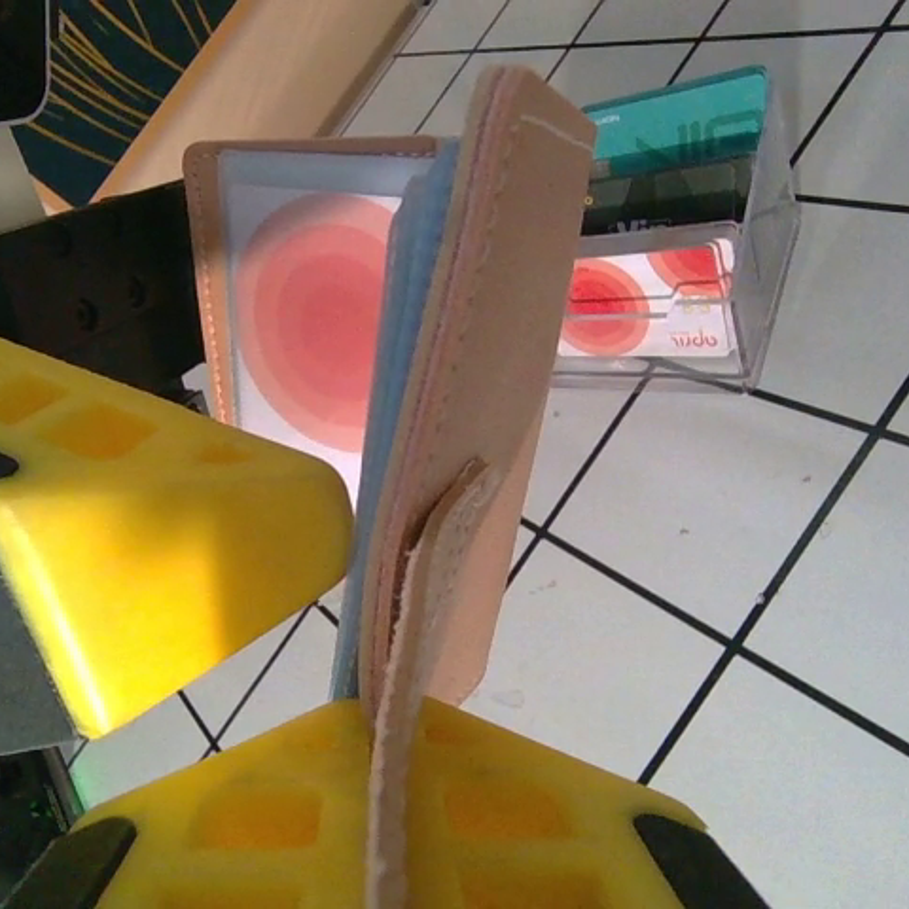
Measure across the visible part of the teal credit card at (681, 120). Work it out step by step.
True size ≈ 3.7 cm
Edge pixels: (674, 86), (690, 164)
Size in pixels = √((690 - 674)² + (164 - 86)²) = 80 px
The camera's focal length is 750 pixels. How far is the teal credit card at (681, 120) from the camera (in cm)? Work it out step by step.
Distance = focal length · true size / size in pixels = 750 · 3.7 / 80 = 34.7 cm
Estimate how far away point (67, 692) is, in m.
0.084
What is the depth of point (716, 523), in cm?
30.9
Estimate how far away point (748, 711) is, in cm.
27.2
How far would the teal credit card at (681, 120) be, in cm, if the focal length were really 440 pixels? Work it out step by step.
Distance = focal length · true size / size in pixels = 440 · 3.7 / 80 = 20.4 cm
